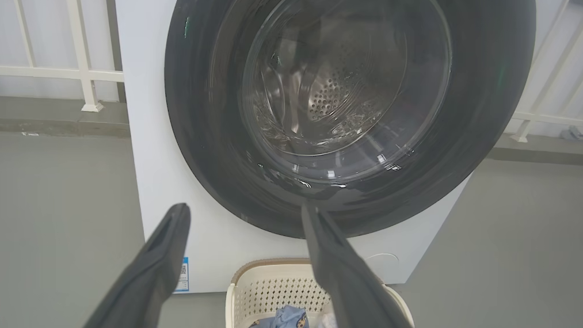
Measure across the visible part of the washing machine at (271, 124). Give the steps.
Physical size ≈ 52.7 cm
Edges: (130, 124), (506, 124)
Size in pixels = 506 − 130 = 376 px
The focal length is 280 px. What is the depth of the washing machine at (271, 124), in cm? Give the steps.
Distance = focal length × physical size ÷ size in pixels = 280 × 52.7 ÷ 376 = 39.2 cm
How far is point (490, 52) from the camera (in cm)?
35.6
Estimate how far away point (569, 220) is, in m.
0.98
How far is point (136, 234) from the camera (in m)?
0.70
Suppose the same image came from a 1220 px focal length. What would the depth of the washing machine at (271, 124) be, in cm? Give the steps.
Distance = focal length × physical size ÷ size in pixels = 1220 × 52.7 ÷ 376 = 171.0 cm
